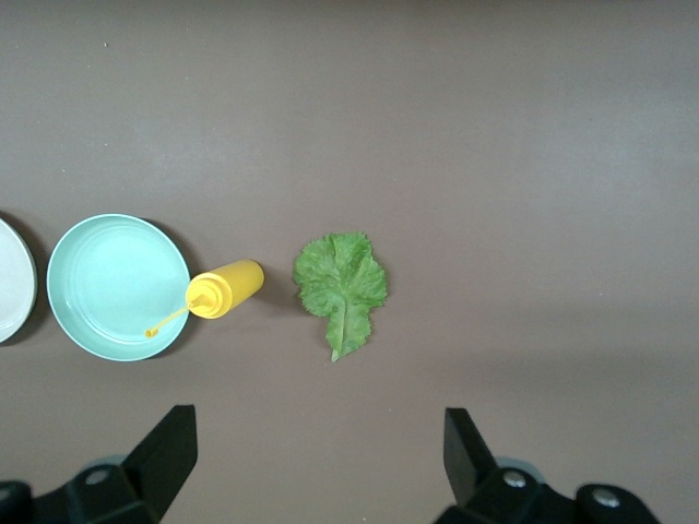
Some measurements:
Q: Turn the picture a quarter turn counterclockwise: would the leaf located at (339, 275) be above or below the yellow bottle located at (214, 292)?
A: Above.
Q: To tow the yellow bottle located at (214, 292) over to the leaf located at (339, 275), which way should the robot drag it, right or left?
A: Right.
